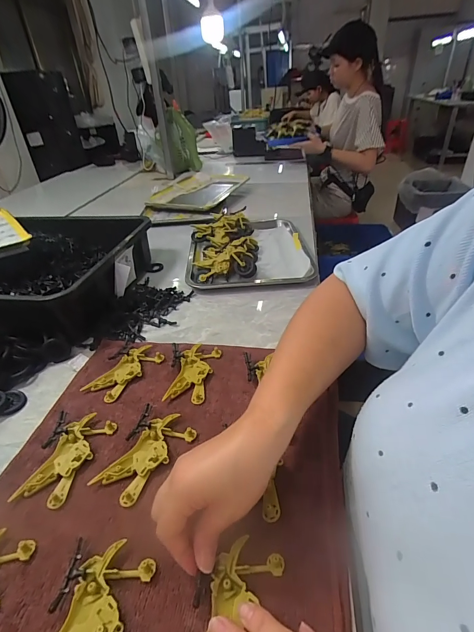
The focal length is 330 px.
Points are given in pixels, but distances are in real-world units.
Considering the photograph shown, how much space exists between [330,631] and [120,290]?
0.543 m

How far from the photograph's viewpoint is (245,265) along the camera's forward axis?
649 millimetres

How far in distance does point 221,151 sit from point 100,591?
2.299m

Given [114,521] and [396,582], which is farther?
[114,521]

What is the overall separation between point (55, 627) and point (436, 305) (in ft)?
1.251

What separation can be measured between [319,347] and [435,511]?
0.517 ft

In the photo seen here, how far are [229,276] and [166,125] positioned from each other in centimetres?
121.8

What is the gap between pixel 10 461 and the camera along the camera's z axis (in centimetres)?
36.2

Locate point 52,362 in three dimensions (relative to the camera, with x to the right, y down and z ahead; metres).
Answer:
(-0.276, 0.069, 0.496)

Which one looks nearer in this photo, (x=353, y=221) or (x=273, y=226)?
(x=273, y=226)

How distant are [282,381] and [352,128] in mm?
1575

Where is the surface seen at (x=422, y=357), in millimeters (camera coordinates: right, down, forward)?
(148, 33, 265)

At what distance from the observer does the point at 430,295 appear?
0.279 metres

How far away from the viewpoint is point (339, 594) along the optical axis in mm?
250

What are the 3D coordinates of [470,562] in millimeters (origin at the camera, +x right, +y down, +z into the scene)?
(123, 130, 175)

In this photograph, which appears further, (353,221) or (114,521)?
(353,221)

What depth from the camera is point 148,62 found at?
4.639ft

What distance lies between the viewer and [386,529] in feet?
0.740

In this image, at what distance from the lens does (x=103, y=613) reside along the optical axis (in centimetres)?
24.2

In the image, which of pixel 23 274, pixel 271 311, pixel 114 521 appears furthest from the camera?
pixel 23 274

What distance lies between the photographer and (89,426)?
387 millimetres

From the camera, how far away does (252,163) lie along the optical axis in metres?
1.770

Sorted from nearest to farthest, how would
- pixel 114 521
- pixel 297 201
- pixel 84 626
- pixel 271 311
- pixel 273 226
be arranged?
pixel 84 626, pixel 114 521, pixel 271 311, pixel 273 226, pixel 297 201
